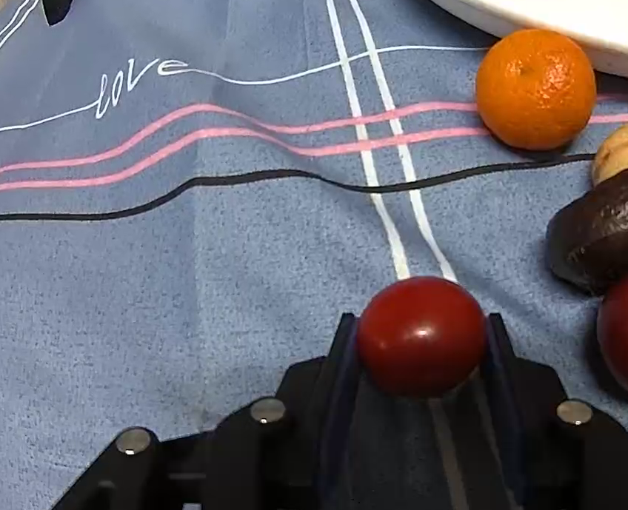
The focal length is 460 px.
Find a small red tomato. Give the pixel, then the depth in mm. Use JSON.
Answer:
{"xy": [412, 355], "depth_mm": 100}

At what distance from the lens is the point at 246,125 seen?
166mm

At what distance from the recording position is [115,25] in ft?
0.852

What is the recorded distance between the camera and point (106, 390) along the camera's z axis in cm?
13.4

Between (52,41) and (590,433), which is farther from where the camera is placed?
(52,41)

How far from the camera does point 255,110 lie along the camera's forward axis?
18.4cm

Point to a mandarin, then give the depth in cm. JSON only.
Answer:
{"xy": [536, 89], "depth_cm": 12.8}

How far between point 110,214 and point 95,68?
120mm

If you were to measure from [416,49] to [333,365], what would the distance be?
149 mm

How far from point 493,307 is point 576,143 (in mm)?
78

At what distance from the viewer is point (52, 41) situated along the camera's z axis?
278mm

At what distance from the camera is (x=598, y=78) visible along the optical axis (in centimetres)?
15.9

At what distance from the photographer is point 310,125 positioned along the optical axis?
0.577 feet

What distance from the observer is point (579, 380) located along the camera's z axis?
109 mm

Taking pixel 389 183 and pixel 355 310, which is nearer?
pixel 355 310

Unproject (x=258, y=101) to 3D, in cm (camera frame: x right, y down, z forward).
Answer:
(-2.6, -6.5, 18.9)

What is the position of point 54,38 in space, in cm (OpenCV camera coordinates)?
(-21.1, -15.3, 28.0)

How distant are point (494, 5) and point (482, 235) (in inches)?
3.59

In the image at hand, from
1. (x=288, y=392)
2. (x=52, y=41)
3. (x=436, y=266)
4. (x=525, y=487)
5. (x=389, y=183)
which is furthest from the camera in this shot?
(x=52, y=41)
